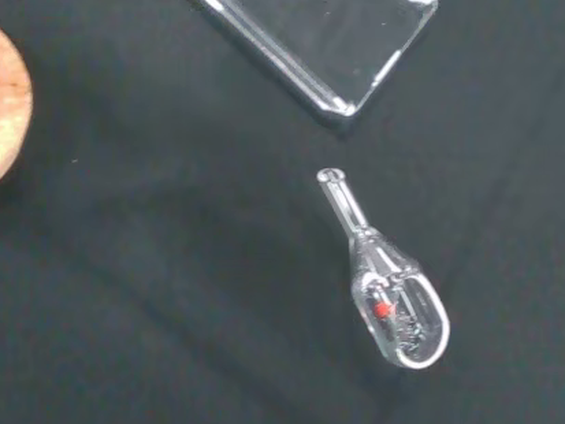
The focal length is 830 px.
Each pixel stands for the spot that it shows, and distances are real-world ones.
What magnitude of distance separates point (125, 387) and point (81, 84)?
5.34 inches

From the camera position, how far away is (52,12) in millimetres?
381

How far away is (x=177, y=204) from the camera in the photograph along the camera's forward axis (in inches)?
15.09

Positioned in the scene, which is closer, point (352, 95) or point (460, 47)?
point (352, 95)

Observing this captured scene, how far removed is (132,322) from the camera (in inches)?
14.29

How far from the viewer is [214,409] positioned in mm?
368

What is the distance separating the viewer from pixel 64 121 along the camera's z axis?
0.37 metres

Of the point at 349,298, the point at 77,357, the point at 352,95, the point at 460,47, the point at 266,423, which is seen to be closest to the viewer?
the point at 77,357

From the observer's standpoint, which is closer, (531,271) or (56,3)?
(56,3)

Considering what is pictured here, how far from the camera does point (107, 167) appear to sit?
0.38 metres

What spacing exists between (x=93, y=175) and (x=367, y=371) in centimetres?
15.8

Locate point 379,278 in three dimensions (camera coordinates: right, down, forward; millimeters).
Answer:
(47, 32, 399)

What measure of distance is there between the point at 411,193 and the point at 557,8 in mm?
169

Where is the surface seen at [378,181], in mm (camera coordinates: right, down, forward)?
(49, -16, 429)

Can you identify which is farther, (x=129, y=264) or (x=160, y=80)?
(x=160, y=80)

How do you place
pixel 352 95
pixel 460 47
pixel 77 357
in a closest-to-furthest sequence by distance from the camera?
pixel 77 357 < pixel 352 95 < pixel 460 47

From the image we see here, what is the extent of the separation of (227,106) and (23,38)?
0.10 meters

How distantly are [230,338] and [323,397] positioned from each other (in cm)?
5.3

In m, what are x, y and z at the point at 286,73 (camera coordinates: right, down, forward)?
(0.002, -0.070, 0.422)

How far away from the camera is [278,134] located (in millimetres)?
412

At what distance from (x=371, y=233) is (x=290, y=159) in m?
0.05

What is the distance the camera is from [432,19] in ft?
1.53

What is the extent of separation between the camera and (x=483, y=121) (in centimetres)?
46.6
